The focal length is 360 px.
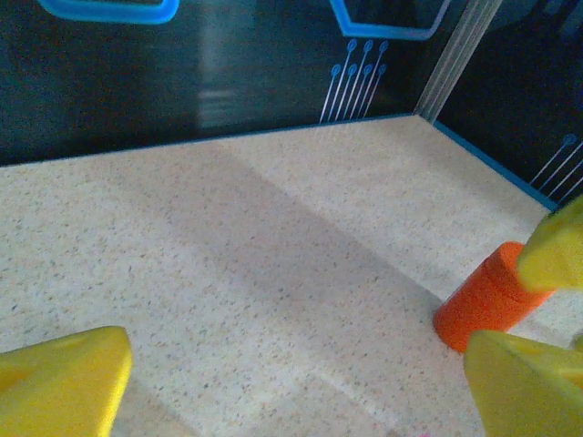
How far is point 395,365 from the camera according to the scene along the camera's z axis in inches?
12.25

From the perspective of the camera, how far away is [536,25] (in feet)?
1.905

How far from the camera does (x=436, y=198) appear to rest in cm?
52.5

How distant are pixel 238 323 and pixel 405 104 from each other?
24.06 inches

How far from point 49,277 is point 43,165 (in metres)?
0.157

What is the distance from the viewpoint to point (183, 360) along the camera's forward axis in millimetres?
273

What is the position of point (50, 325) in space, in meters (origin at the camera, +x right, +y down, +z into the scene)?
(-0.184, 0.082, 0.268)

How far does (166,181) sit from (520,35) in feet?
2.071

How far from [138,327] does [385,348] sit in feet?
0.705

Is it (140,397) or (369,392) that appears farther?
(369,392)

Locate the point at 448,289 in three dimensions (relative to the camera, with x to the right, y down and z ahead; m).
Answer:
(0.176, 0.080, 0.395)

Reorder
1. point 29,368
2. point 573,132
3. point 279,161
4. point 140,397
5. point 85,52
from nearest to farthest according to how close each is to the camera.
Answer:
point 29,368 < point 140,397 < point 85,52 < point 279,161 < point 573,132

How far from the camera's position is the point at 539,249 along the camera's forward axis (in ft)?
0.549

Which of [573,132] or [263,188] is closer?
[263,188]

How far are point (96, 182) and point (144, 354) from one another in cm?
21.1

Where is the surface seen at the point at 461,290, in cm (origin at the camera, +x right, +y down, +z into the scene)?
(15.5, 6.7, 32.2)

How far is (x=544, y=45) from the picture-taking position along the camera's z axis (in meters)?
0.579

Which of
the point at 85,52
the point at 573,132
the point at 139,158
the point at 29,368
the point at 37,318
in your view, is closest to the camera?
the point at 29,368

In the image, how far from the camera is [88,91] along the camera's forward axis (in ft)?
1.279

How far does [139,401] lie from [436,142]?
24.68 inches

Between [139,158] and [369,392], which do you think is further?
[139,158]

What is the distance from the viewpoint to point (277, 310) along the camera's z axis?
324mm

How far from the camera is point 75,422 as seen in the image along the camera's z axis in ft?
0.234
